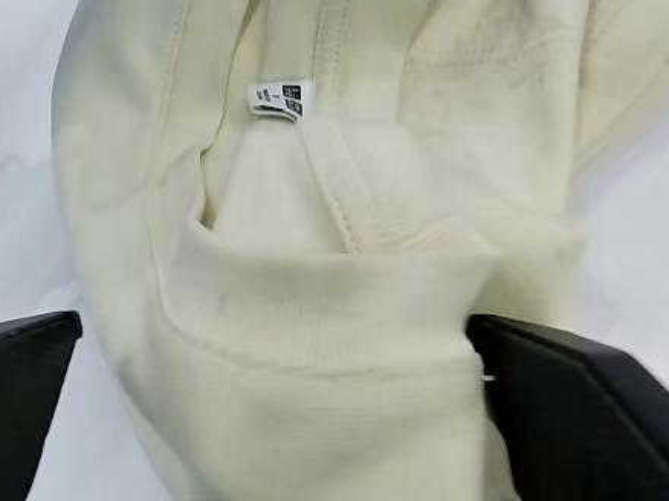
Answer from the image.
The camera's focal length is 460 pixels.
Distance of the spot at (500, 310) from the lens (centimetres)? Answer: 9.4
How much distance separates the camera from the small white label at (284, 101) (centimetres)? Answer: 13.7
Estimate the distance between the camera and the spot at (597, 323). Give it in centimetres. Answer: 12.0
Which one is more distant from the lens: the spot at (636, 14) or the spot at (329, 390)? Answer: spot at (636, 14)
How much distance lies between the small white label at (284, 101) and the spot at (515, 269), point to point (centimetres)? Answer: 8.0
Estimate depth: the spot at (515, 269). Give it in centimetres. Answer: 9.4
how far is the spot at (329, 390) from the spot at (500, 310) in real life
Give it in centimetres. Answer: 3.9
